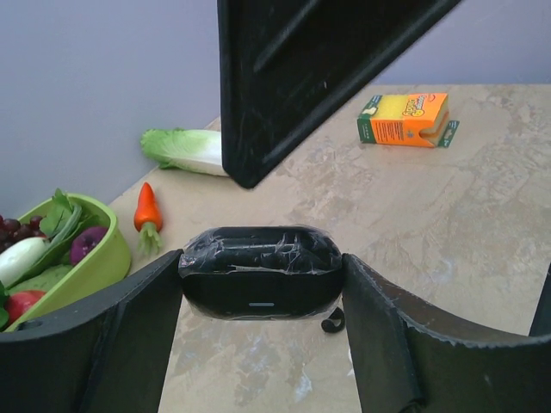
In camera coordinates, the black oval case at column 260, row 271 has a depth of 0.125 m.
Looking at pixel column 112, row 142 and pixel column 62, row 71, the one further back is pixel column 112, row 142.
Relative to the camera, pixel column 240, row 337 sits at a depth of 0.357 m.
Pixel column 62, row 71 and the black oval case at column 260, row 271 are 0.641 m apart.
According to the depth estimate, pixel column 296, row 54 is 0.090 m from the camera.
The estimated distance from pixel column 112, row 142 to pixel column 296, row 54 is 0.675 m.
